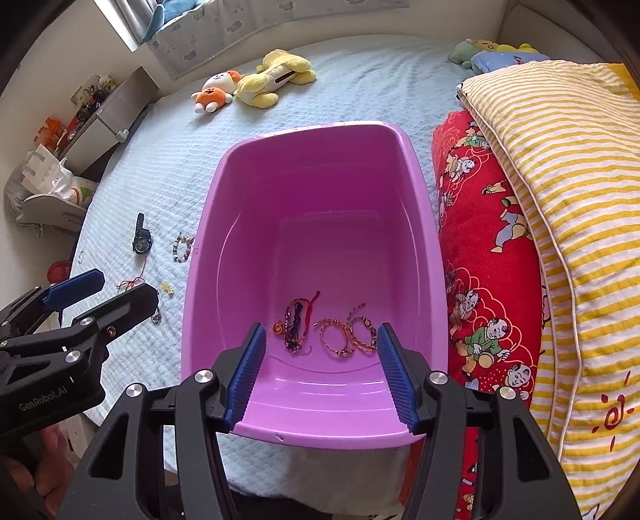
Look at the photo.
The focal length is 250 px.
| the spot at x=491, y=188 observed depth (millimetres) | 206 |
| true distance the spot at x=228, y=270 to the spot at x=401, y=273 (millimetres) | 232 |
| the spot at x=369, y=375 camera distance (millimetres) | 350 |
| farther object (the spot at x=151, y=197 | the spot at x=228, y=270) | spot at x=151, y=197 |
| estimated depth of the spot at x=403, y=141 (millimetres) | 249 |
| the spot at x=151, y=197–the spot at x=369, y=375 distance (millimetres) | 730 |
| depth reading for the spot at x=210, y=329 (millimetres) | 256 |
